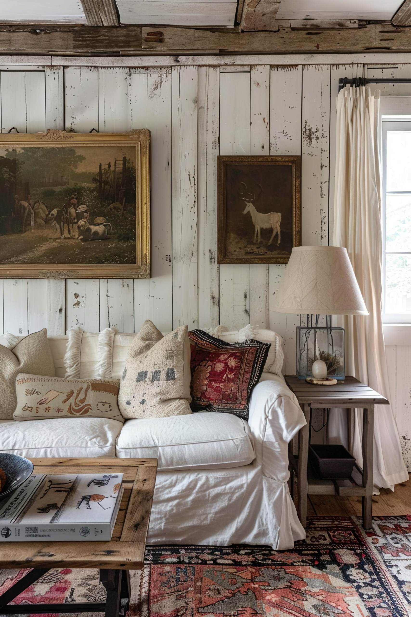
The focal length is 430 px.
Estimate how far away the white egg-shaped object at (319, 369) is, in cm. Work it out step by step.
Edge pixels: (319, 359), (319, 379)
Actual size ≈ 10.9 cm
Apparent size = 379 - 359 = 20 px
Distance = focal length · actual size / apparent size = 430 · 10.9 / 20 = 234.3 cm
